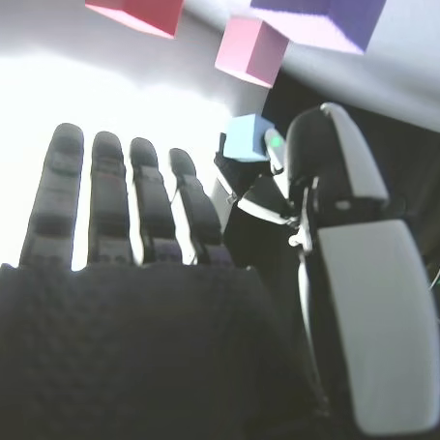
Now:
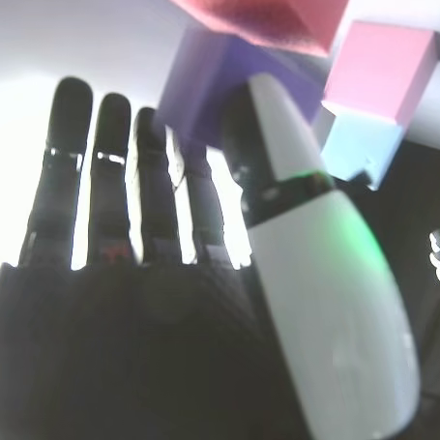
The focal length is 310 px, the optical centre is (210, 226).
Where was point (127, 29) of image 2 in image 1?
[88, 20]
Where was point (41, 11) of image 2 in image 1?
[37, 12]
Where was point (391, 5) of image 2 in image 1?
[231, 4]
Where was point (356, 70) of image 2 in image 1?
[228, 42]
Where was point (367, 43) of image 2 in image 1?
[233, 25]
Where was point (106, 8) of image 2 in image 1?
[75, 8]
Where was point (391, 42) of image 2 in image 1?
[243, 24]
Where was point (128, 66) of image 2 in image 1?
[90, 43]
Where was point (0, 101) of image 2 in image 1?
[15, 65]
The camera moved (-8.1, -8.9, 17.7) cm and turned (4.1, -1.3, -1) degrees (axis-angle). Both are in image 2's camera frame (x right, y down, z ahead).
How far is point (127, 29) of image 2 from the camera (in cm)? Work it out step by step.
In image 1: (88, 20)
Lens distortion: too large to triangulate
Depth ≈ 24.6 cm
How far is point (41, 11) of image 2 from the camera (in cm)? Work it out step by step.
In image 1: (37, 12)
Lens distortion: too large to triangulate
Depth ≈ 20.3 cm
